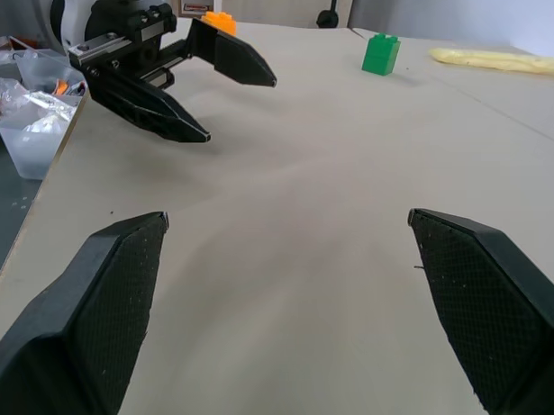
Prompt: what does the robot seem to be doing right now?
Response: Unclear; the near gripper is open and empty

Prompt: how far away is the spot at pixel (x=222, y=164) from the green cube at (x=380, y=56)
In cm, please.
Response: The spot at pixel (x=222, y=164) lies at a distance from the green cube at (x=380, y=56) of about 31.0 cm.

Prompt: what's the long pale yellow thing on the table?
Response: Looks like a toy banana or similar; not certain

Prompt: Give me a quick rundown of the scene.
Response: A wrist camera looks between two open black gripper fingers at a mostly clear, light-coloured tabletop. Another black gripper is at the upper left by a small orange block, with a green block and a long pale yellow object farther back. A translucent bin holding plastic bags sits off the left edge of the table.

